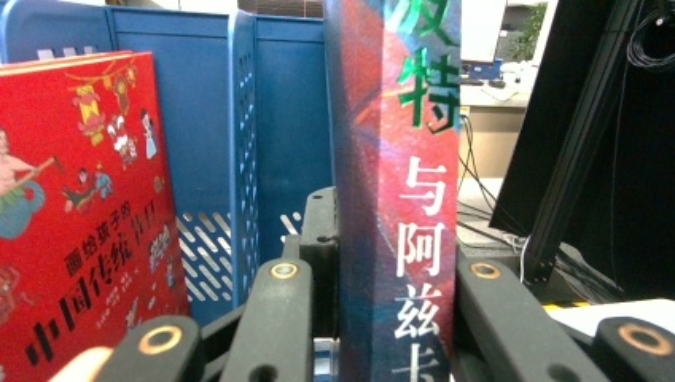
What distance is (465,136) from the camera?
151.9 cm

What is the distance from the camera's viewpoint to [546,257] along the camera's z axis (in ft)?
4.508

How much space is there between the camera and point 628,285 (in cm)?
117.6

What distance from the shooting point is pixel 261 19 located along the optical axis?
21.2 cm

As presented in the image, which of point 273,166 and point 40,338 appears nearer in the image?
point 40,338

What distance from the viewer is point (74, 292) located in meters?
0.139

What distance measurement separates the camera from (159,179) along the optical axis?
0.734 feet

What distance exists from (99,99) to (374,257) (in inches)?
6.01

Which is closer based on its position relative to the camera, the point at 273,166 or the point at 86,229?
the point at 86,229

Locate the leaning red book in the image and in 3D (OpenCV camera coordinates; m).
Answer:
(75, 207), at (-0.106, 0.007, 0.139)

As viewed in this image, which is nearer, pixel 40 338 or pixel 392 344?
pixel 392 344

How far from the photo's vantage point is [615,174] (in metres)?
1.144

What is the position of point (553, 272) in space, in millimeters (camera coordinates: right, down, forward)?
(903, 340, 1430)

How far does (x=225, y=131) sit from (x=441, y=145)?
0.199 metres

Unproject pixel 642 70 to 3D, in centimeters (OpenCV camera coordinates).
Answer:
(90.7, -35.9, 101.8)

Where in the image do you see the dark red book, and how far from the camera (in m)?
(395, 191), 0.064 m

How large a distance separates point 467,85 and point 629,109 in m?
0.639

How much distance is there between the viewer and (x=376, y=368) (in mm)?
69

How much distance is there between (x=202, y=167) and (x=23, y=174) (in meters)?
0.132
